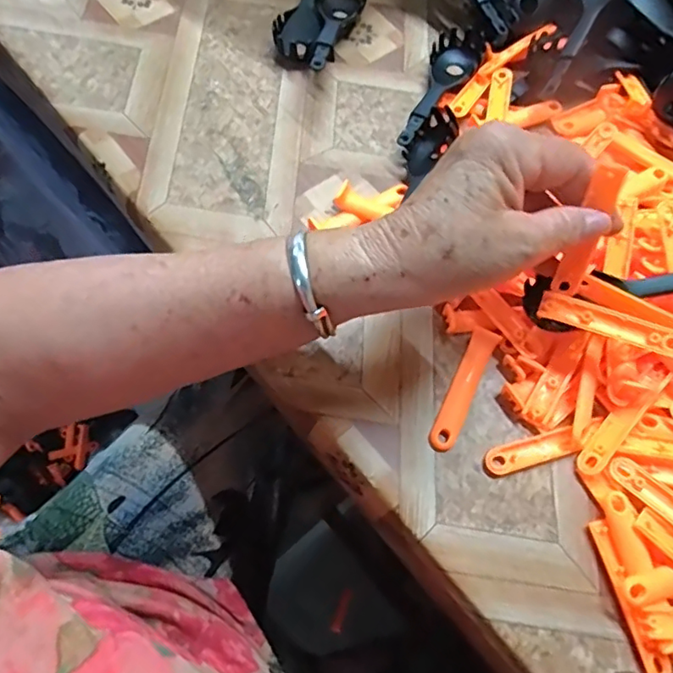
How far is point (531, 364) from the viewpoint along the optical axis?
32.8 centimetres

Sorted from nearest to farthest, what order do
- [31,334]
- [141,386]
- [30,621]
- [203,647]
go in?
1. [30,621]
2. [31,334]
3. [141,386]
4. [203,647]

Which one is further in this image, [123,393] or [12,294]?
[123,393]

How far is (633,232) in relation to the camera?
33.3 cm

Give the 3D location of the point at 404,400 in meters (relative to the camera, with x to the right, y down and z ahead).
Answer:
(0.040, 0.038, 0.328)

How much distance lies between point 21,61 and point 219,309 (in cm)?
30.2

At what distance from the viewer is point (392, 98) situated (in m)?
0.42

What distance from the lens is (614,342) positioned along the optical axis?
0.33 m

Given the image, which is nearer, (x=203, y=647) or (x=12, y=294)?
(x=12, y=294)

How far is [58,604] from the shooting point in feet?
0.78

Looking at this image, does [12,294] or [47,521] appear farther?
[47,521]

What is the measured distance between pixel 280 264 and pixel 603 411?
20.6 centimetres

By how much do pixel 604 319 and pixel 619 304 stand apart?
1.4cm

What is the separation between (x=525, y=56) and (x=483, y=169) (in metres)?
0.23

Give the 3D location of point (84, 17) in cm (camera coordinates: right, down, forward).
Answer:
(-19.5, -24.7, 43.2)

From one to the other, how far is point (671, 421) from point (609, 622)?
115 mm

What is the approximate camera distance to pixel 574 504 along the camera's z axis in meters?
0.31

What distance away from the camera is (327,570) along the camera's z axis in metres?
0.99

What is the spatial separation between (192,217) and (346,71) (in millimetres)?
171

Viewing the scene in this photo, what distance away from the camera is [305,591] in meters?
0.99

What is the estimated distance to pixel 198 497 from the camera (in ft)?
1.48

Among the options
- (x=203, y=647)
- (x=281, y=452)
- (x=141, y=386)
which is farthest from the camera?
(x=281, y=452)

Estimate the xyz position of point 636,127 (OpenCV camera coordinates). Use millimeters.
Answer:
(214, -149, 397)
